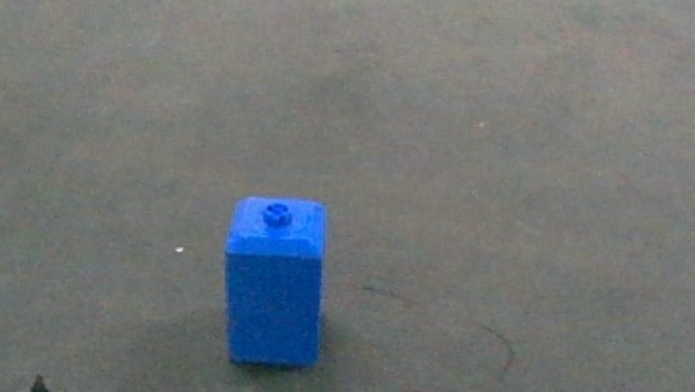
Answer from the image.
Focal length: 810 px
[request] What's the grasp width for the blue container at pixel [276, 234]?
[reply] around 4.3 centimetres
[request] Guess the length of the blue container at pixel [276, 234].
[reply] around 8.2 centimetres
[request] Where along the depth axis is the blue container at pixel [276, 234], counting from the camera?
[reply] around 37.1 centimetres
